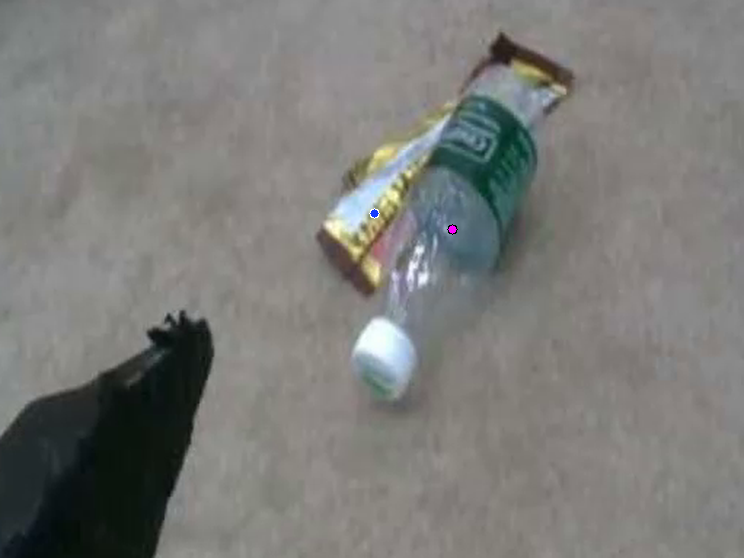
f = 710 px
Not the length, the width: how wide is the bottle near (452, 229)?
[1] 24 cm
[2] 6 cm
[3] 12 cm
2
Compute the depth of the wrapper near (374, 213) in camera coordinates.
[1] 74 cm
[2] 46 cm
2
